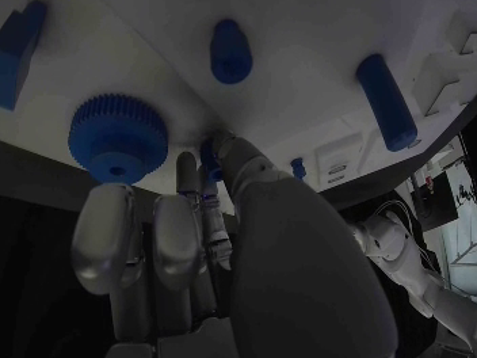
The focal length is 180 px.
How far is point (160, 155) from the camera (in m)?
0.110
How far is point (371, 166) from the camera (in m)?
0.255
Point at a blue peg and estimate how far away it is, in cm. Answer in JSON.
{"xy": [232, 50], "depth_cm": 4.9}
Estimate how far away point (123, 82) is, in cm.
7.0
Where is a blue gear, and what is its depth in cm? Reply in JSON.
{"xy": [117, 134], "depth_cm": 8.1}
